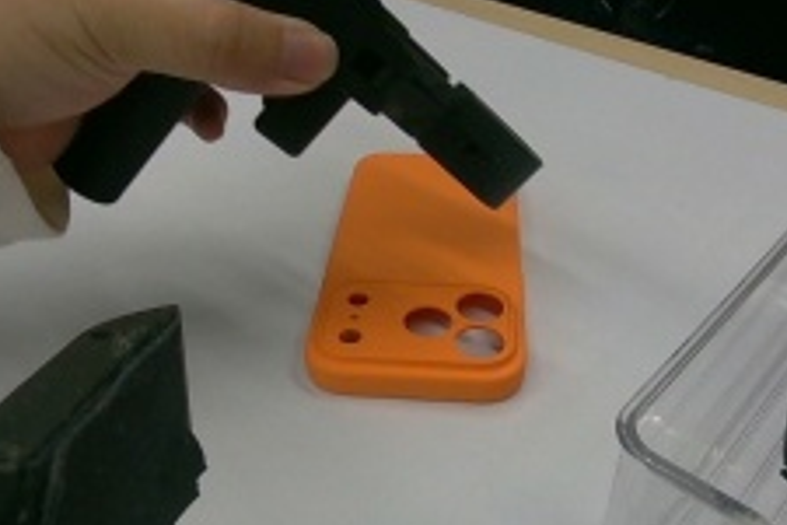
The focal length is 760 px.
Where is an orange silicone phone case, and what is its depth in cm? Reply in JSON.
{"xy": [421, 306], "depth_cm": 27.0}
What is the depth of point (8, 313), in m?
0.28
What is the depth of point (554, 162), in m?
0.38
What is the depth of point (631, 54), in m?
0.56
